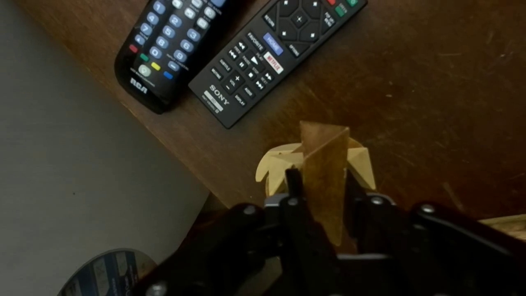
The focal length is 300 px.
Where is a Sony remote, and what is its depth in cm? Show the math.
Pixel: (267, 59)
Edge pixels: (253, 17), (297, 65)
Size in the image = √((297 − 253)² + (65 − 17)²) = 65 px
Physical size ≈ 4.2 cm
Distance = focal length × physical size / size in the image = 300 × 4.2 / 65 = 19.4 cm
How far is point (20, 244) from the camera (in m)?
0.268
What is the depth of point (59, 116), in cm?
31.6
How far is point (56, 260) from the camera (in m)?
0.302
